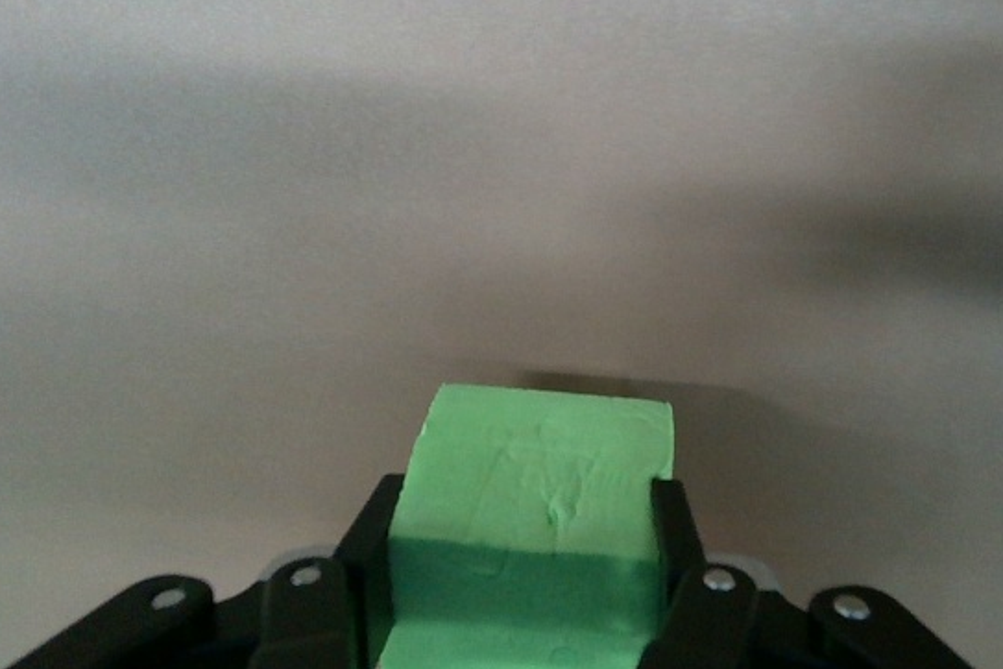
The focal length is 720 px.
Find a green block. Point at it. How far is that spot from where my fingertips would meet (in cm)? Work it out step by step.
Where the fingertips would meet: pixel (531, 537), depth ≈ 16.4 cm
Green block: pixel (523, 544), depth ≈ 12.9 cm
Ahead = object depth - fingertip depth = 12.9 - 16.4 = -3.5 cm
Right of the fingertips ≈ 0.1 cm
Down from the fingertips ≈ -1.2 cm
Total distance = √(ahead² + right² + down²) = √((-3.5)² + 0.1² + (-1.2)²) = 3.7 cm
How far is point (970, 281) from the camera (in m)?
0.20
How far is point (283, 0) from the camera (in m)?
0.18
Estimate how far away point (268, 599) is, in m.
0.11
